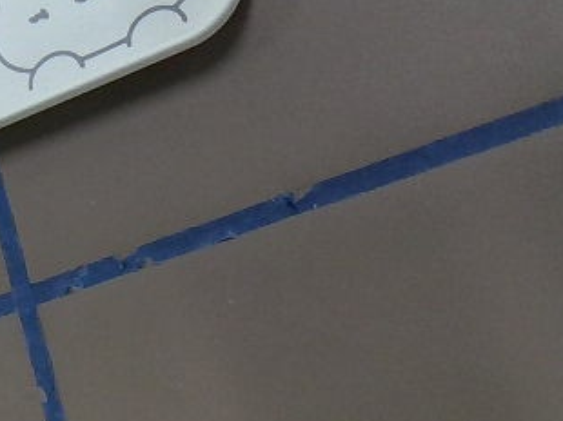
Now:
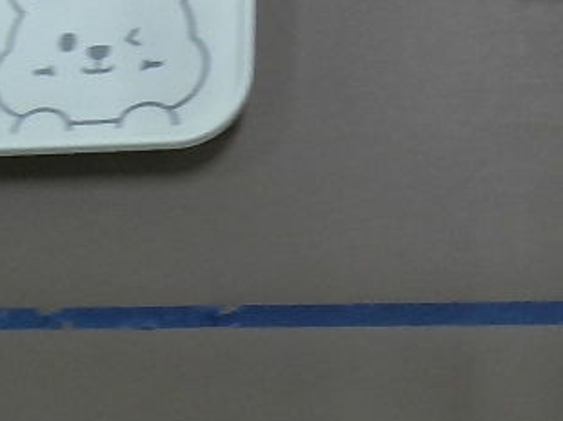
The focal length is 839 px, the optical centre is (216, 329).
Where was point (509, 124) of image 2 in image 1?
out of view
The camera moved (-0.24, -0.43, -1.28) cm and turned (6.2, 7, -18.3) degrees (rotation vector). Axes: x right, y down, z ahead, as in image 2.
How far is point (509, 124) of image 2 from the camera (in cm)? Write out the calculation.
Match in image 1: out of view, so can't triangulate
Estimated depth ≈ 36.2 cm
